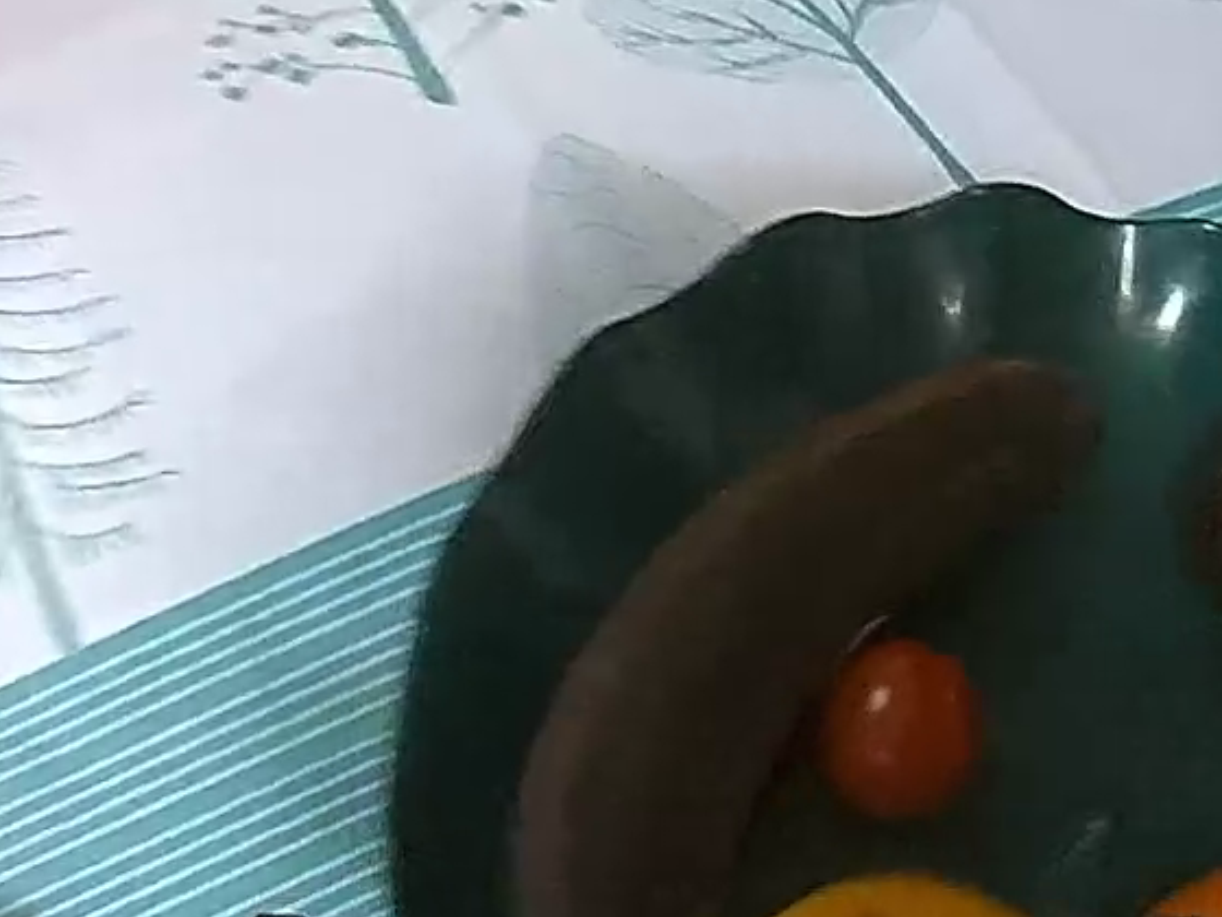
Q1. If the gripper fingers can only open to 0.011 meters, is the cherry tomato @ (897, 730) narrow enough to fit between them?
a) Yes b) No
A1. b)

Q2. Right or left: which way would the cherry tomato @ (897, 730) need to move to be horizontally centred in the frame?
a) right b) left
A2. b)

